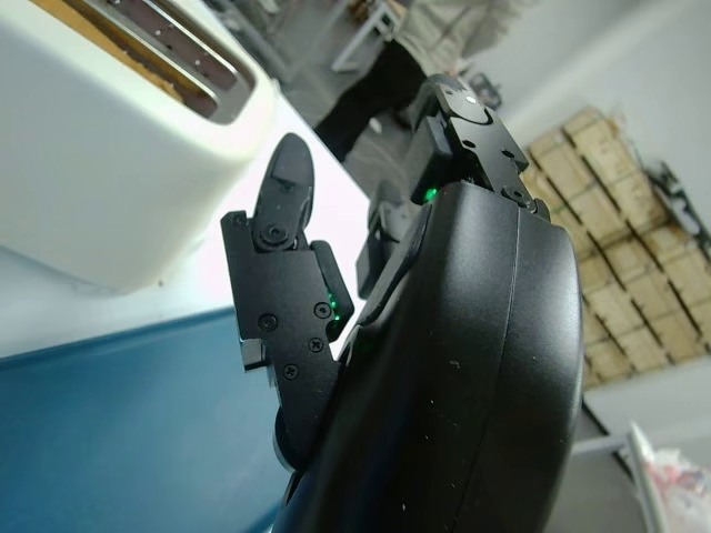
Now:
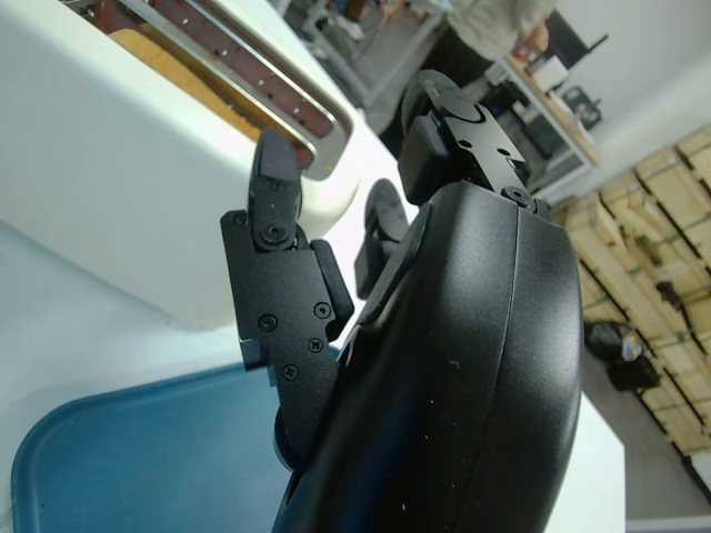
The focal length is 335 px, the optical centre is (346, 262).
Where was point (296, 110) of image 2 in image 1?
[197, 62]
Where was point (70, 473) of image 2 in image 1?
out of view
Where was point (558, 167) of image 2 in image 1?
hidden
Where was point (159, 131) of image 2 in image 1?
[50, 69]
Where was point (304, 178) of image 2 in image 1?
[207, 122]
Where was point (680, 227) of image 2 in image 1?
[565, 198]
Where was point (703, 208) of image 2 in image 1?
[584, 181]
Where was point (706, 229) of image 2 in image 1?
[585, 199]
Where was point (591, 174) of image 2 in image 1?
hidden
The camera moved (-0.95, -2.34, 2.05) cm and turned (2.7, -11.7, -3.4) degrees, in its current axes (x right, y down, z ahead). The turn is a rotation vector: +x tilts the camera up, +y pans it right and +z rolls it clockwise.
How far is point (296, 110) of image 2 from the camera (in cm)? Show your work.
In image 1: (197, 62)
Lens distortion: small
Without the rotation = (197, 62) rotated by (-2.7, 11.7, 3.4) degrees = (286, 88)
Disparity in y = 88 − 110 = -22 px
Pixels from centre = 88 − 262 = -174 px
Depth = (focal length × move down − pixels from centre × move ahead) ÷ disparity = (335 × (-2.34) − (-174) × 2.05) ÷ (-22) = (-783.9 − (-356.7)) ÷ (-22) = -427.2 ÷ (-22) = 19.4 cm
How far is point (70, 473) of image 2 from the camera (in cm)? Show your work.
In image 1: out of view, so can't triangulate
Estimated depth ≈ 16.6 cm
